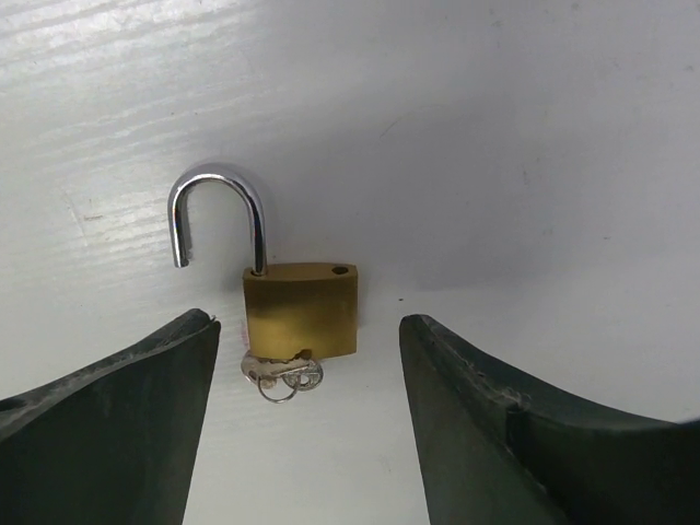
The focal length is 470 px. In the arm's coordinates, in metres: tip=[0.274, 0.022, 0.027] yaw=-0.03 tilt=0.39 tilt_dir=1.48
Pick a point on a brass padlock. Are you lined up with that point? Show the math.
Brass padlock: pixel (301, 310)
Going straight down, the gripper lands at: (306, 302)
Offset right in the image ≈ -0.002 m
Offset up in the image ≈ -0.003 m
Image right, in the arm's axes = (cos(yaw), sin(yaw)) = (cos(-0.03), sin(-0.03)) = (1.000, -0.030)
Image up, in the arm's axes = (-sin(yaw), cos(yaw)) = (0.030, 1.000)
Move = offset right × image right + offset up × image up = -0.002 × (1.000, -0.030) + (-0.003) × (0.030, 1.000) = (-0.002, -0.003) m
Target = tip + move = (0.274, 0.022) + (-0.002, -0.003) = (0.272, 0.019) m
Length of the move = √((-0.002)² + (-0.003)²) = 0.004 m
Lined up (within 0.02 m)? 0.004 < 0.02, so yes
